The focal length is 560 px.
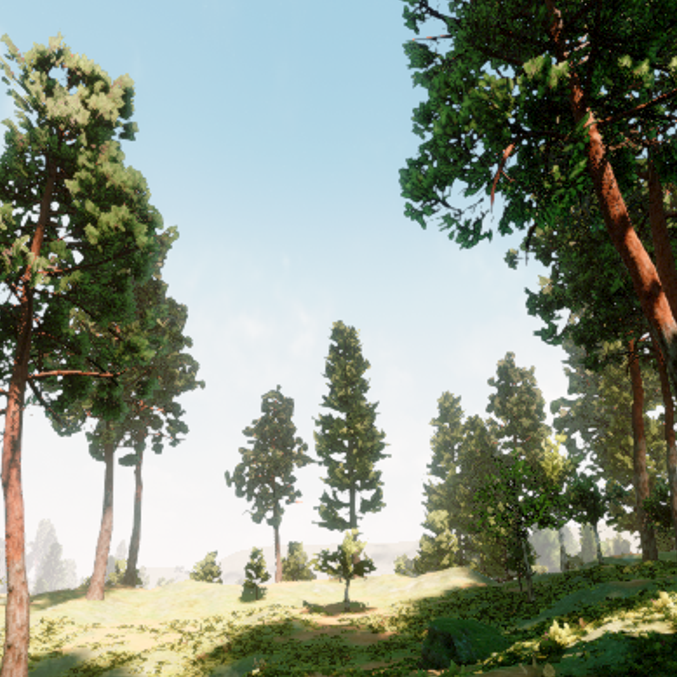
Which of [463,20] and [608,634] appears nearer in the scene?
[608,634]

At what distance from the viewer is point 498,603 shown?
27.9 metres

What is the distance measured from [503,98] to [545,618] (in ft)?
63.1

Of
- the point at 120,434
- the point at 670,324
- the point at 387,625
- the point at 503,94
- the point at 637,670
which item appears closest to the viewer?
the point at 637,670

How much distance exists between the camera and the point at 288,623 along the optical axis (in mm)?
27320

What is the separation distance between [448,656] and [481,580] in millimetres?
26212

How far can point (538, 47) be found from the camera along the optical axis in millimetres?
16541

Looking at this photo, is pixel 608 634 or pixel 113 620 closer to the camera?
pixel 608 634

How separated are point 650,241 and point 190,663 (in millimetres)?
31100

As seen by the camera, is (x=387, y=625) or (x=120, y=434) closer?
(x=387, y=625)

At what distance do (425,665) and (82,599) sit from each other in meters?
30.5

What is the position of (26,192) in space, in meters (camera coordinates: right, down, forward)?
(-11.08, -4.99, 22.77)

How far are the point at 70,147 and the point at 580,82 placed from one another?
16.7 m

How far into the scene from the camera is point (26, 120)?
2118 cm

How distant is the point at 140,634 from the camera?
1163 inches

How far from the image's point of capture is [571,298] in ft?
114

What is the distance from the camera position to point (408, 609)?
101 ft

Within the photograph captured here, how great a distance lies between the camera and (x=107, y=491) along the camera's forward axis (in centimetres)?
4029

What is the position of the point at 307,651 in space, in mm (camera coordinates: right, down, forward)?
(-1366, 14109, 23387)

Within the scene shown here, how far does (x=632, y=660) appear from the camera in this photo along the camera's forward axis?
29.6ft

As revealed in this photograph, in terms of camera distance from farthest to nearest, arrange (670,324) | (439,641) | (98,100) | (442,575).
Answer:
(442,575)
(98,100)
(439,641)
(670,324)

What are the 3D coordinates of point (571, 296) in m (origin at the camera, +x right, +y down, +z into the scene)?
(15.00, -2.50, 34.84)

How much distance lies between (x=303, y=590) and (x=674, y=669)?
125ft
